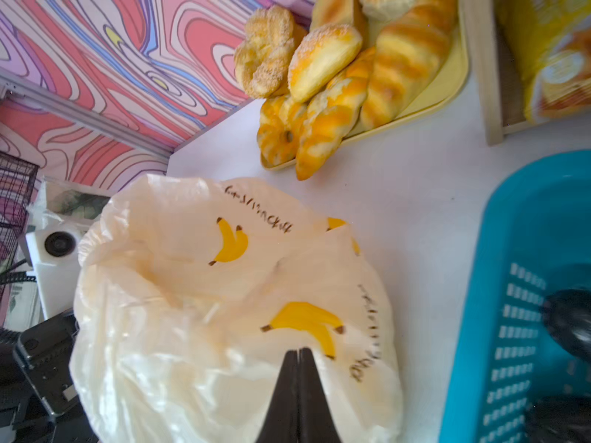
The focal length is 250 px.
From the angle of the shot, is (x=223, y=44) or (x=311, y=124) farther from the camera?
(x=223, y=44)

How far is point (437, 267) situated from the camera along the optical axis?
0.230 metres

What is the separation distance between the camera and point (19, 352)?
197 millimetres

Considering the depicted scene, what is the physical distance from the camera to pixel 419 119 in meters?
0.273

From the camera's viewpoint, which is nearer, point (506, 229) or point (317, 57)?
point (506, 229)

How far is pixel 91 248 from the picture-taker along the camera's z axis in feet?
0.517

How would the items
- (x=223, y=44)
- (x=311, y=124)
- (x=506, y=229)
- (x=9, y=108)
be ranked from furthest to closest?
(x=9, y=108) → (x=223, y=44) → (x=311, y=124) → (x=506, y=229)

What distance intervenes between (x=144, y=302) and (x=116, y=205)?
3.04 inches

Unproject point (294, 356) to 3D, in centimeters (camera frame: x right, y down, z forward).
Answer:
(0.0, 4.4, 8.6)

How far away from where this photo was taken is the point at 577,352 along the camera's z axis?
0.468 feet

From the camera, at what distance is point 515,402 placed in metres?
0.151

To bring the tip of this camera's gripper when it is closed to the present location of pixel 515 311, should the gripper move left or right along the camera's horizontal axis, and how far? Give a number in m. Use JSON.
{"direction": "right", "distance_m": 0.123}

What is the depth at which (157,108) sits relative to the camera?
65.2 cm

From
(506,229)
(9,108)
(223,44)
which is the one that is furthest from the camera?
(9,108)

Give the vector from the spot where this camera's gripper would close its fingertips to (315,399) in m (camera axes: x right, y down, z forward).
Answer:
(0.005, -0.005, -0.027)

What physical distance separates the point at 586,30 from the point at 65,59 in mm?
805

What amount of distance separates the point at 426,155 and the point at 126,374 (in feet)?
0.960

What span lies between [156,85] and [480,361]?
0.713 meters

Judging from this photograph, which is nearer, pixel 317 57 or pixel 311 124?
pixel 317 57

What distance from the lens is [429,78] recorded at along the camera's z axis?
25.8 centimetres

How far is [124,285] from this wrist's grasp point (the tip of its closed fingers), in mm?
101

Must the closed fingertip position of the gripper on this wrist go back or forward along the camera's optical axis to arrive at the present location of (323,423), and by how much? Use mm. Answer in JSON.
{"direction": "back", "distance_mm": 34}

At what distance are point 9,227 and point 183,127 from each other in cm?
43.0

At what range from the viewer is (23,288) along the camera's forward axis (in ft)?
1.318

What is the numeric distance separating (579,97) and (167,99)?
712 mm

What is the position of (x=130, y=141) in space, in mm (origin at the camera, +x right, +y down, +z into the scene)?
(-498, -227, 754)

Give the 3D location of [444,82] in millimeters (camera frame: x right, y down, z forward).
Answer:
(157, -137, 258)
